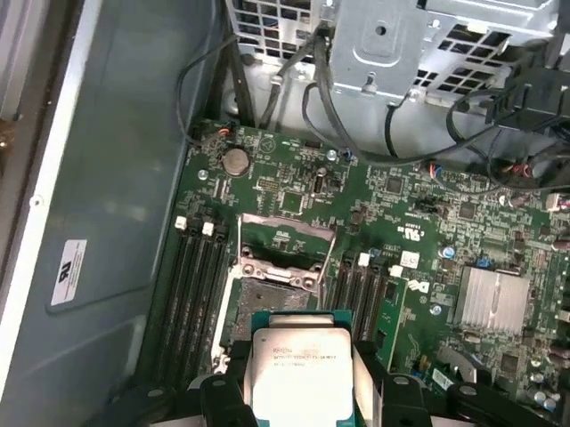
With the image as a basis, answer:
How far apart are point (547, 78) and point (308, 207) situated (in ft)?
0.543

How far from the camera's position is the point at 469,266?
0.869 ft

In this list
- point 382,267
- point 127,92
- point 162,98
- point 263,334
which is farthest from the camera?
point 382,267

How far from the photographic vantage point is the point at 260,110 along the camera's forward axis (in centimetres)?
29.4

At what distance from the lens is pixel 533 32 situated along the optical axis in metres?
0.198

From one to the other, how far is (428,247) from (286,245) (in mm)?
108

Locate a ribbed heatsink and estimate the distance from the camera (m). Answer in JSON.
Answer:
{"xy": [494, 303], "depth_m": 0.253}

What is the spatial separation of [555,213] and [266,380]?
0.254 meters

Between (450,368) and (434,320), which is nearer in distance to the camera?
(450,368)

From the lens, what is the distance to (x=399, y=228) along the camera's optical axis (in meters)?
0.268

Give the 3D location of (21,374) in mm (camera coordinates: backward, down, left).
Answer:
(-146, 66, 109)

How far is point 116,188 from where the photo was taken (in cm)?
18.9

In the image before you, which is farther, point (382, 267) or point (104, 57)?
point (382, 267)

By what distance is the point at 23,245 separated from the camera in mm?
124

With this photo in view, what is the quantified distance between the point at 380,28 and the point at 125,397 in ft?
0.687

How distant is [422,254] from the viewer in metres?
0.267

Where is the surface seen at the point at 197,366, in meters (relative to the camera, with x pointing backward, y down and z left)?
(-0.266, 0.113, 0.065)

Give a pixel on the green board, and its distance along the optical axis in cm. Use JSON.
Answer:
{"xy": [294, 178], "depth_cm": 27.3}

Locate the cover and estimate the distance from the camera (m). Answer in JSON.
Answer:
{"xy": [285, 238], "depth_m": 0.270}

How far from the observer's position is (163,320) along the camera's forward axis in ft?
0.871
